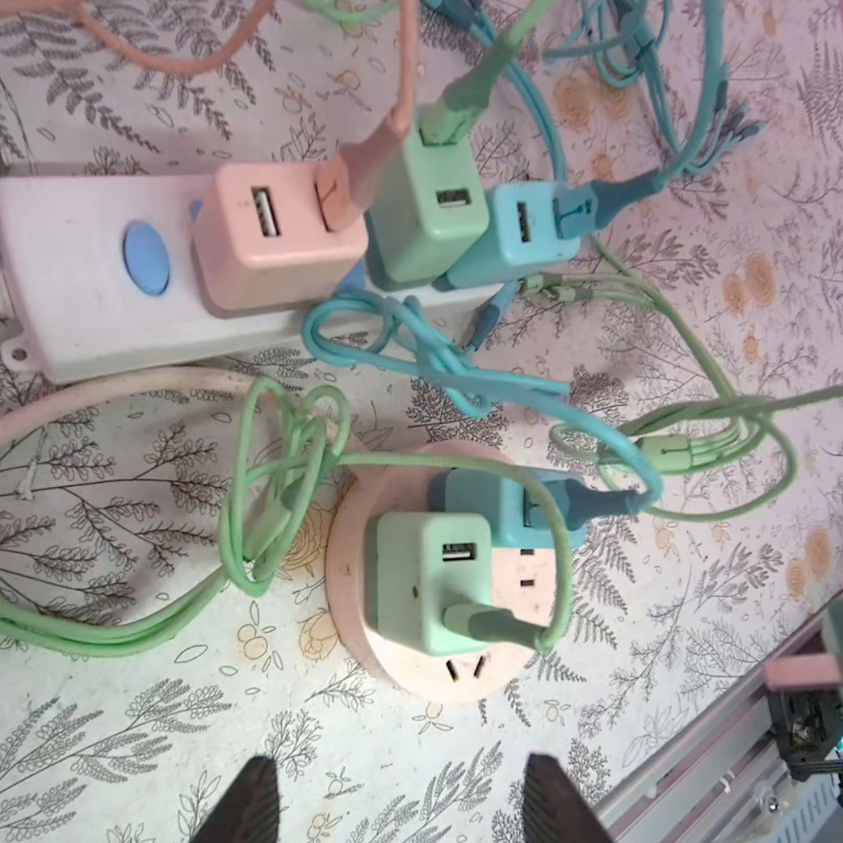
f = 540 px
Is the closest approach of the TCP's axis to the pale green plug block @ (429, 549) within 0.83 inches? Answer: Yep.
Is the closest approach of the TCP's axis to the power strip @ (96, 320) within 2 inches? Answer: Nope.
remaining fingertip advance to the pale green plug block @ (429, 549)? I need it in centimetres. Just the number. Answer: 7.4
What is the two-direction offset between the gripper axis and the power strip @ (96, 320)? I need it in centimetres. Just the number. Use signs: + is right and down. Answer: (-8.9, -5.4)
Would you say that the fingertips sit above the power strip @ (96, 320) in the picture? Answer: Nope.
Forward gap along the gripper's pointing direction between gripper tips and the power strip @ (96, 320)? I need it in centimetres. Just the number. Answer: 10.2
